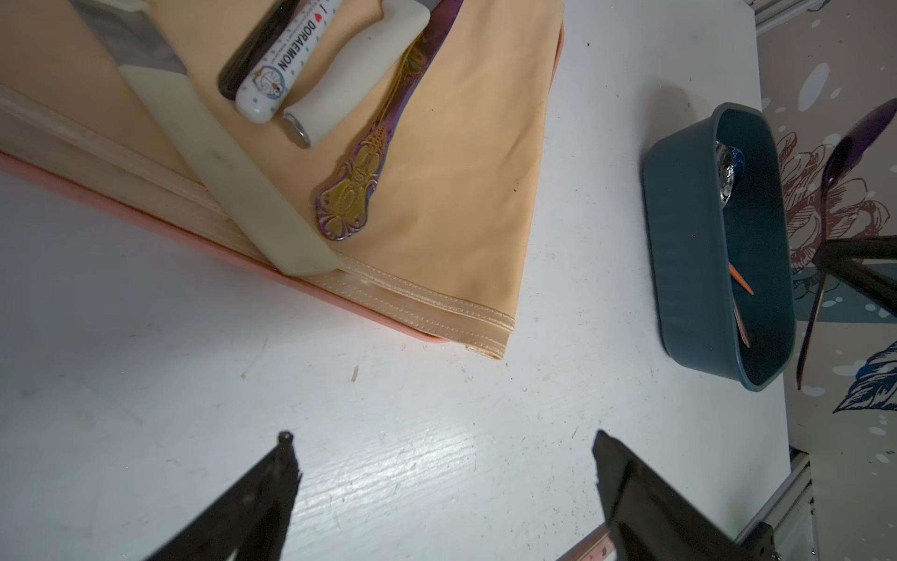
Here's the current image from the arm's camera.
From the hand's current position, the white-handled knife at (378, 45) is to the left.
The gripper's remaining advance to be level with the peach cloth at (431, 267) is 10.5 centimeters.
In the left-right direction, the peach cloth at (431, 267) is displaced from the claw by 0.9 centimeters to the left.
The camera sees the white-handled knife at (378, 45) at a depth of 16.5 centimeters.
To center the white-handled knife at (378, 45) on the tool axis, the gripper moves 3.6 centimeters to the left and 11.4 centimeters up.
